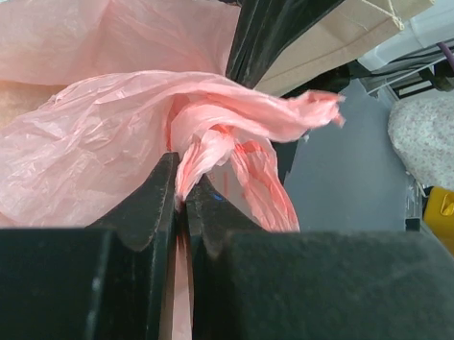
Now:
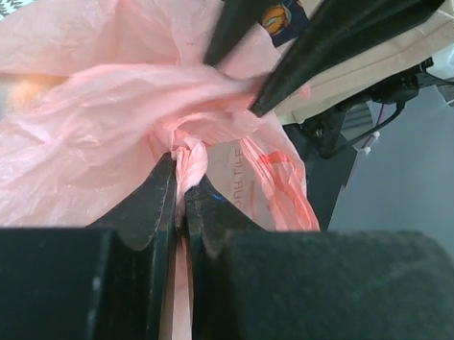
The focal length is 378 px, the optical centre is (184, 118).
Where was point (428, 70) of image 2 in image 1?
[359, 61]
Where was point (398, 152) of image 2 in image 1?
[331, 138]
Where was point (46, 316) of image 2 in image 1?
on the gripper
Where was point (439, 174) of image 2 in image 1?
[364, 157]
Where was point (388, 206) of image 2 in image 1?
[325, 188]
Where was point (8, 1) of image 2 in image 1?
out of view
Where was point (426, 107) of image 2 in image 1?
[351, 97]
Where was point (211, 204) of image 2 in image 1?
on the gripper
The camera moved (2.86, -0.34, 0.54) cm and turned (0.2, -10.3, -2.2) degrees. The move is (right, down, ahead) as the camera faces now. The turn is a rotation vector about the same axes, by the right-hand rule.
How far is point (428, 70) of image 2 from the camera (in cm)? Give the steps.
In image 1: (359, 61)
Lens distortion: small
Corrected for the turn = (359, 61) rotated by (-0.2, 10.3, 2.2) degrees = (452, 65)
Disparity in x = 452 - 428 = 24 px
Pixels from centre = 452 - 184 = 268 px
Depth = (focal length * move right - pixels from centre * move ahead) / disparity = (378 * 2.86 - 268 * 0.54) / 24 = (1081.08 - 144.72) / 24 = 936.36 / 24 = 39.0 cm
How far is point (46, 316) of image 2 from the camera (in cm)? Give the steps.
In image 1: it moves with the camera, so can't triangulate
Depth by eye ≈ 2.9 cm
